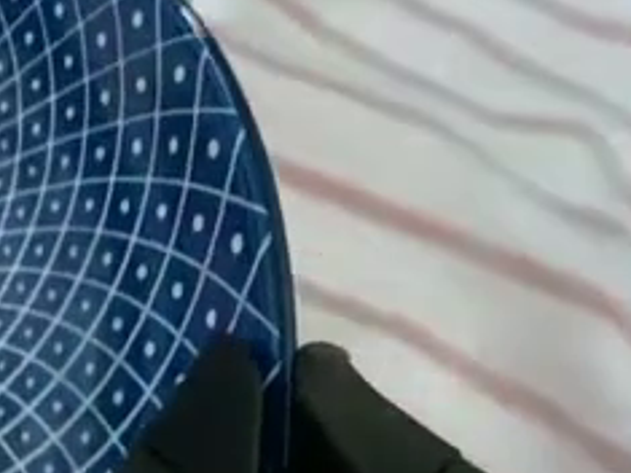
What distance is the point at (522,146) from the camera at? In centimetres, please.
about 30.9 cm
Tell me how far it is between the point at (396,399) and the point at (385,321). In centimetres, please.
about 2.4 cm
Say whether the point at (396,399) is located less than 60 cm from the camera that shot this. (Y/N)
Y
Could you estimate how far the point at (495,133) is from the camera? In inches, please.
about 12.2 in
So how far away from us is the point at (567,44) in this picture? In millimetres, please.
about 341 mm
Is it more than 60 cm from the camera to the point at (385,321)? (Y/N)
N
